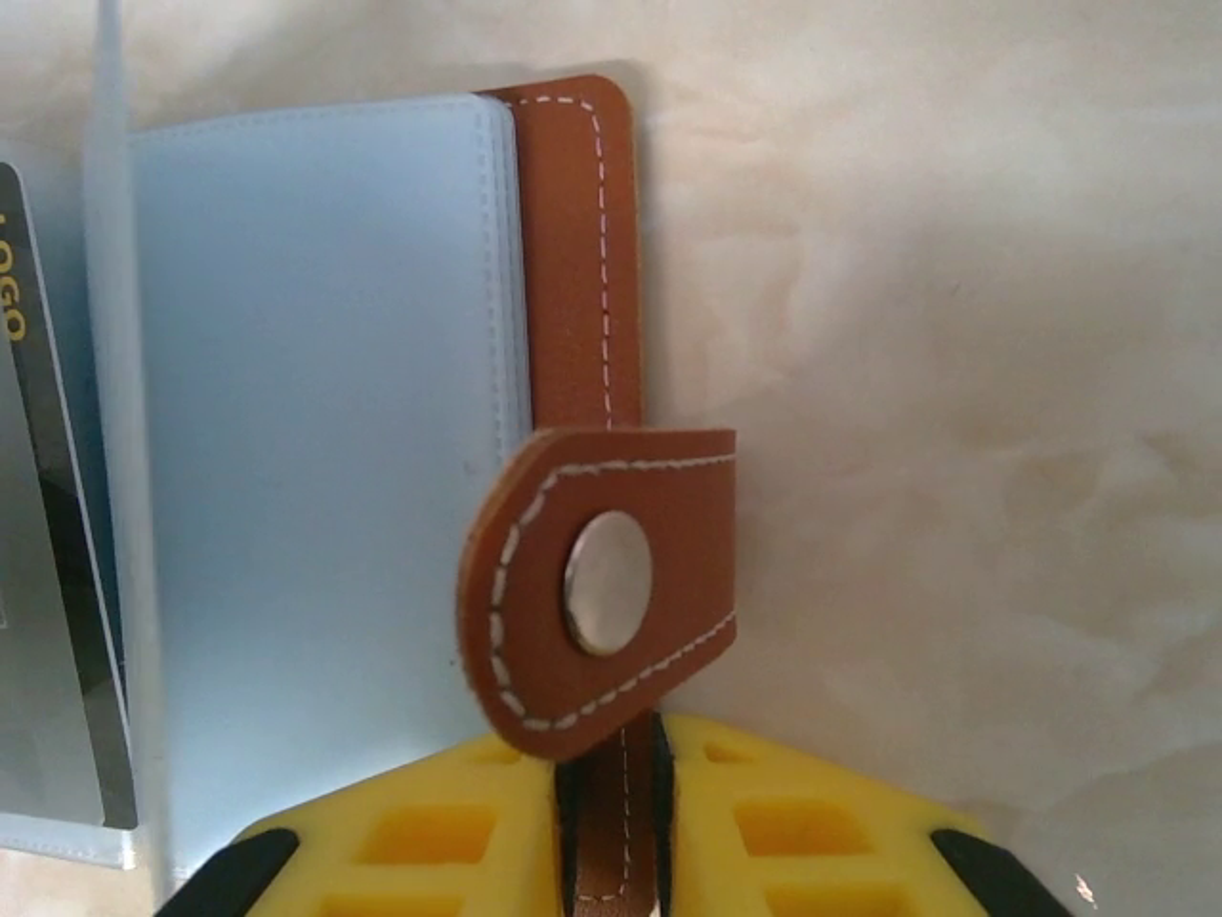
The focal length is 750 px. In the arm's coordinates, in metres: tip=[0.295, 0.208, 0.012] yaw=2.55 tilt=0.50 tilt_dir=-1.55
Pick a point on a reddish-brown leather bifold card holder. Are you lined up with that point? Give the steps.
Reddish-brown leather bifold card holder: pixel (573, 249)
Going straight down, the gripper lands at: (616, 750)
Offset right in the picture ≈ -0.003 m
Offset up in the picture ≈ 0.060 m
Picture right, in the arm's axes = (cos(yaw), sin(yaw)) = (cos(2.55), sin(2.55)) = (-0.830, 0.558)
Picture up, in the arm's axes = (-sin(yaw), cos(yaw)) = (-0.558, -0.830)
Move = offset right × picture right + offset up × picture up = -0.003 × (-0.830, 0.558) + 0.060 × (-0.558, -0.830) = (-0.031, -0.051) m
Goal = tip + move = (0.295, 0.208) + (-0.031, -0.051) = (0.264, 0.157) m
Length of the move = √((-0.031)² + (-0.051)²) = 0.060 m
Lined up (within 0.02 m)? 0.060 ≥ 0.02, so no
